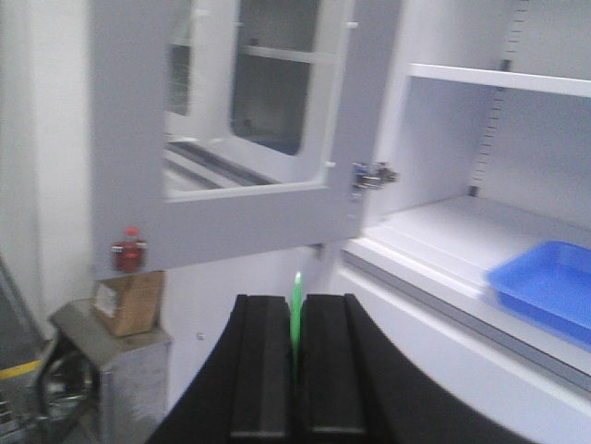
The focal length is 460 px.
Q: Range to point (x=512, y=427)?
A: 23.9 inches
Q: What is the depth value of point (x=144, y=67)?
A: 20.2 inches
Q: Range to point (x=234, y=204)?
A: 25.3 inches
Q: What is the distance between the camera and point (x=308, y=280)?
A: 34.5 inches
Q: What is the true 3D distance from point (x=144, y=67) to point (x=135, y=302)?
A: 34.5 inches
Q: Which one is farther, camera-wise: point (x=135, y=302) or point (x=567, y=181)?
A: Point (x=135, y=302)
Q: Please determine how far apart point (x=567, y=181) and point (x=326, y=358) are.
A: 40.6 inches
